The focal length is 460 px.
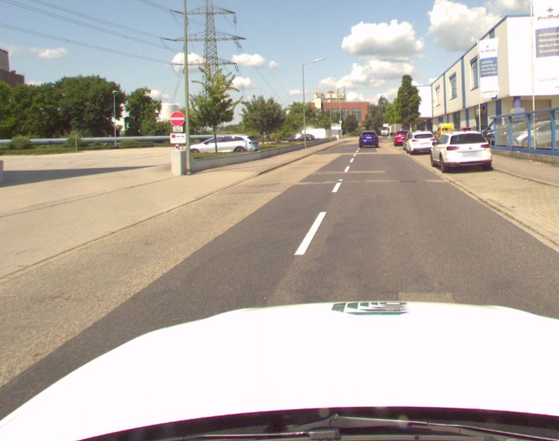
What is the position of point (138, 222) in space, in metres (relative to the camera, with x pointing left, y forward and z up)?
(2.60, 9.60, 0.03)

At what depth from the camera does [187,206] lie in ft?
36.3

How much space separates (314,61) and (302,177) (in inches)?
1242

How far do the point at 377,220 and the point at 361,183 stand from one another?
220 inches

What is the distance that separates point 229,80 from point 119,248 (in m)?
20.1

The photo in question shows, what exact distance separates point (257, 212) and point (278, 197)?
2.06 meters

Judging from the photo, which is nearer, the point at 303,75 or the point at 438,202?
the point at 438,202

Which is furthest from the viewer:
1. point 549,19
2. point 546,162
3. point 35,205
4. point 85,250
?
point 549,19

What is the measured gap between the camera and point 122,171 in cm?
2223

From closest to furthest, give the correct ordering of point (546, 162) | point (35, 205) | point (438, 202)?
point (438, 202)
point (35, 205)
point (546, 162)

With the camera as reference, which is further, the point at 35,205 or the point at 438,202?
the point at 35,205

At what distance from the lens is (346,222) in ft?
25.3

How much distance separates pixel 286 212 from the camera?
9.00 m

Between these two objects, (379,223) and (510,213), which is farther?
(510,213)

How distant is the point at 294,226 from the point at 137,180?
36.2 feet

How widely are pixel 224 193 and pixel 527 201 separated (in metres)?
7.80

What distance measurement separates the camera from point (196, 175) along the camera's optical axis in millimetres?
18362

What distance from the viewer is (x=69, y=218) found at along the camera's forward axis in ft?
34.3

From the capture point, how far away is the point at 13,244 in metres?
8.24

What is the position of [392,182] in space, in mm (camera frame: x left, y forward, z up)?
(-3345, 13205, 1069)

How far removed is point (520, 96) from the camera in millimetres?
36803

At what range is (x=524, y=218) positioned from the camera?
24.6ft

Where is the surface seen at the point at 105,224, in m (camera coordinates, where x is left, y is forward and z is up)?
(3.13, 9.46, 0.00)
